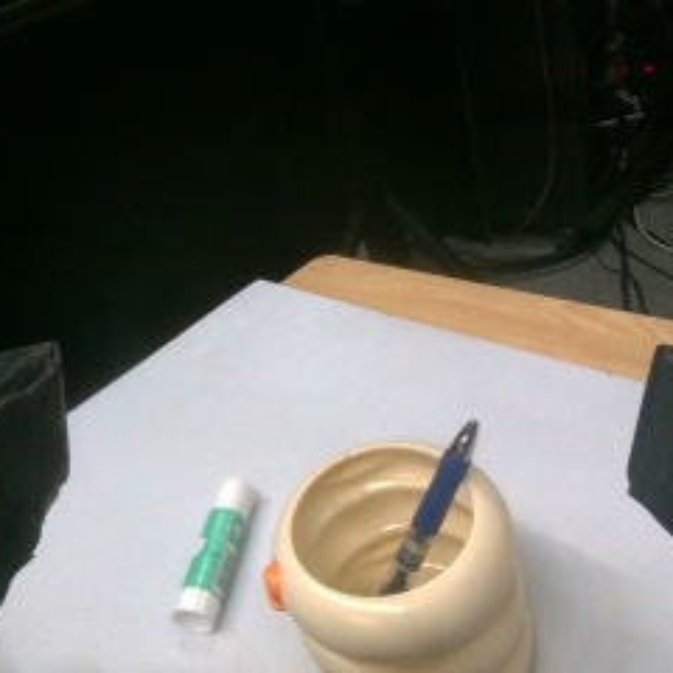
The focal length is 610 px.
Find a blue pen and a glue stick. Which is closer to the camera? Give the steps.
Blue pen: at (458, 455), depth ≈ 25.3 cm
Glue stick: at (222, 539), depth ≈ 37.3 cm
Compare the depths: 25.3 < 37.3
Answer: blue pen
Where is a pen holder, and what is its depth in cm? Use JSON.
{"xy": [452, 623], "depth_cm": 22.0}
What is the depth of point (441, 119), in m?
1.60
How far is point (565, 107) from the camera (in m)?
1.45
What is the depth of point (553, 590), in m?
0.30
